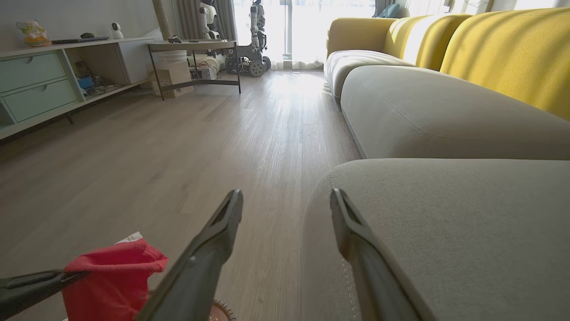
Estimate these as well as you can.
[request] What's the distance from my viewpoint to the surface at (x=206, y=59)? Round it.
[reply] 2.8 meters
[request] Depth of the surface at (x=274, y=211) from the viewer? Round it.
[reply] 0.8 meters
[request] Find the real distance, not the image one, between the surface at (x=400, y=166) and the surface at (x=238, y=92). Round it.
[reply] 2.1 meters
[request] Between the surface at (x=206, y=59) and the surface at (x=274, y=211), how far is it? Round it.
[reply] 2.7 meters
[request] Under 0.2 meters from the camera, the surface at (x=400, y=166)?
[reply] no
[request] Who's farther from the camera here, the surface at (x=452, y=145) or the surface at (x=373, y=63)?
[reply] the surface at (x=373, y=63)
